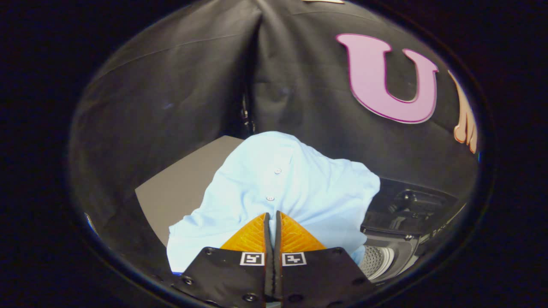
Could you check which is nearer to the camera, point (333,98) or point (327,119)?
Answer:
point (333,98)
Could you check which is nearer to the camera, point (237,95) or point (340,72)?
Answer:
point (340,72)
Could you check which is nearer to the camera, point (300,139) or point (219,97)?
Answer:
point (219,97)
